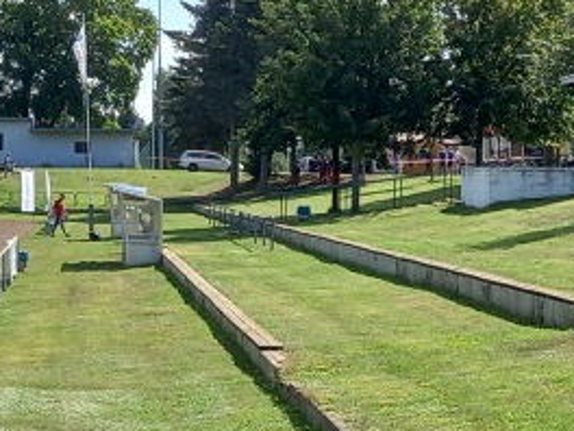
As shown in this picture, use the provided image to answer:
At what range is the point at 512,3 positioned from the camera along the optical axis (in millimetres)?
49040

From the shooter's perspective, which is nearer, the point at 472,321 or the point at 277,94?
the point at 472,321

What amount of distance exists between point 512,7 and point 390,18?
395cm

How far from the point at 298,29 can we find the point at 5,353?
33327 mm

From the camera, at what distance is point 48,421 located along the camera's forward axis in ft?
41.2

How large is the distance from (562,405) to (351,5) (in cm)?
3912

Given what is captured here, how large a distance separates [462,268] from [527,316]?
502 cm

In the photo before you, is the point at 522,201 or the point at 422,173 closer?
the point at 522,201

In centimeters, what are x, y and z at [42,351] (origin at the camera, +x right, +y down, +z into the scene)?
(-284, 158, 1797)

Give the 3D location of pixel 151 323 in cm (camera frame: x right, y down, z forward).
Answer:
(-185, 147, 2108)

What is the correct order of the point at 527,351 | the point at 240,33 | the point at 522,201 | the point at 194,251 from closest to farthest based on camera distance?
1. the point at 527,351
2. the point at 194,251
3. the point at 522,201
4. the point at 240,33

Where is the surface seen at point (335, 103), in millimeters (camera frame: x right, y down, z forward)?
(1553, -3528, 48850)

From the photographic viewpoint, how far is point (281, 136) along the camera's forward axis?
206ft

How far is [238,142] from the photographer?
75.8m

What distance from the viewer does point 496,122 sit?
4923 centimetres

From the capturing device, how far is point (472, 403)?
11321 mm

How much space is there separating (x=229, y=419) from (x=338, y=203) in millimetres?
41889

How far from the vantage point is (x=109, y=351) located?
58.2ft

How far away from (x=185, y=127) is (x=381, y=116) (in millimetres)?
30634

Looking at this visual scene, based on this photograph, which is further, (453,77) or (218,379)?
(453,77)

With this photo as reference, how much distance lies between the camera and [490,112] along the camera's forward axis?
48946mm

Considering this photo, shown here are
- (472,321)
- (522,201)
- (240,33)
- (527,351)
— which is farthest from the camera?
(240,33)

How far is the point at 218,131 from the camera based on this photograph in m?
78.6
